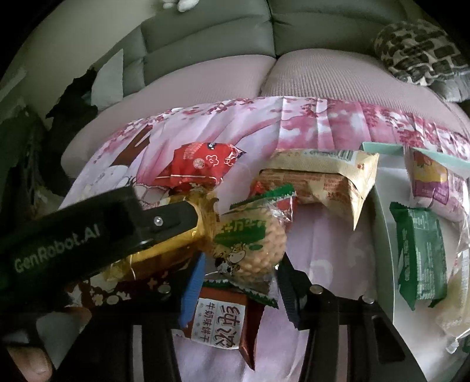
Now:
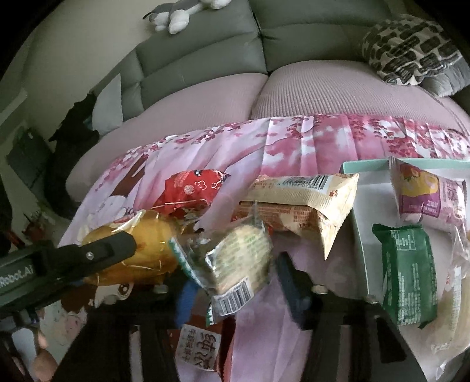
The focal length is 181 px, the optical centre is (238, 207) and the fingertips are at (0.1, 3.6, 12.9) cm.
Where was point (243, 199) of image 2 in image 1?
[266, 167]
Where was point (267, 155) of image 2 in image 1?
[284, 129]
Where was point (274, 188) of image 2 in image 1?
[301, 157]
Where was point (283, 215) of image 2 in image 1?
[313, 183]
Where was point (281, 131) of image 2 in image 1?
[296, 109]
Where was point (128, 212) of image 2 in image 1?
[131, 180]
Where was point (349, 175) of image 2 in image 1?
[371, 153]
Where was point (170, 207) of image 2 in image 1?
[176, 180]
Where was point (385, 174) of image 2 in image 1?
[400, 159]
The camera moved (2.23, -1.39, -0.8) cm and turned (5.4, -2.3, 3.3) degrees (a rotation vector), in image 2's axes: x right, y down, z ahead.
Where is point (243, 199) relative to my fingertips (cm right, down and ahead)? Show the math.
Match in image 1: (266, 167)
Lens distortion: small
Corrected for the turn = (266, 167) rotated by (-5.4, 2.3, -3.3) degrees = (271, 183)
Shift in x = 271 - 243 = 28 px
Pixels from centre = 271 - 238 = 33 px
Depth = (focal length × move right - pixels from centre × move ahead) / shift = (181 × 2.23 - 33 × (-0.8)) / 28 = (403.63 - (-26.4)) / 28 = 430.03 / 28 = 15.4 cm
Right of the camera = (x - centre x) × depth / focal length = (243 - 238) × 15.4 / 181 = 0.4 cm
Down from the camera = (y - centre y) × depth / focal length = (199 - 207) × 15.4 / 181 = -0.7 cm
From the fingertips = (right, down, depth) - fingertips = (0.4, -0.7, 15.4) - (0.1, 3.6, 12.9) = (0.3, -4.3, 2.5) cm
Would closing now pinch that exact spot? no
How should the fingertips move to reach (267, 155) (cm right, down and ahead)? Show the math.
Match in image 1: (284, 129)
Lens distortion: too large to triangulate
Estimated depth ≈ 21.3 cm
Right of the camera ≈ 3.6 cm
Down from the camera ≈ -6.4 cm
From the fingertips = (right, down, depth) - fingertips = (3.6, -6.4, 21.3) - (0.1, 3.6, 12.9) = (3.5, -10.0, 8.4) cm
Would closing now pinch that exact spot? no
